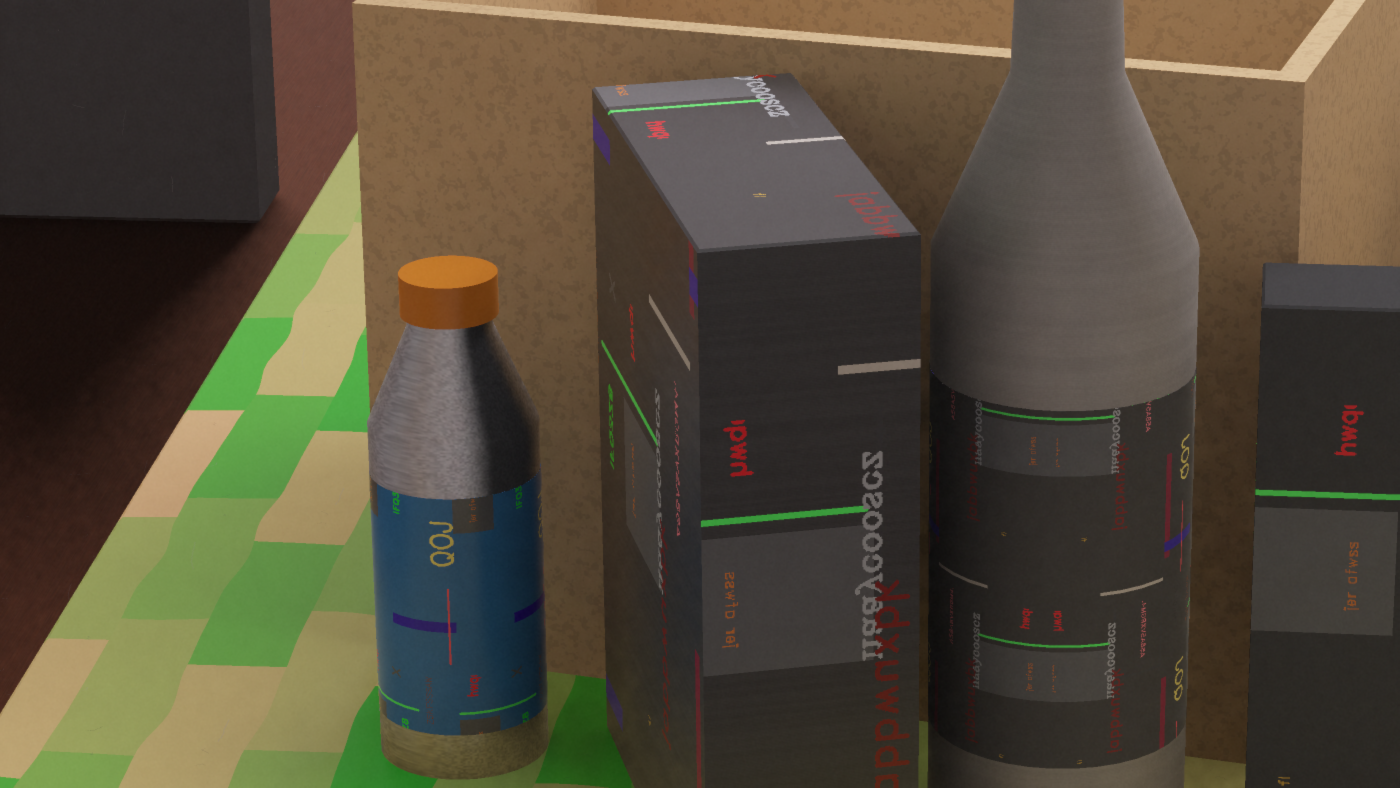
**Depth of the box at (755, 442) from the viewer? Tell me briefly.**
Estimated at 3.9 feet.

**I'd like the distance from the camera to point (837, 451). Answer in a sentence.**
That's 3.9 feet.

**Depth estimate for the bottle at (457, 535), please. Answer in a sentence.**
That's 4.3 feet.

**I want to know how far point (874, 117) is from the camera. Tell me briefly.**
Roughly 4.3 feet from the viewpoint.

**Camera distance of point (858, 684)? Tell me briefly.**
4.0 feet.

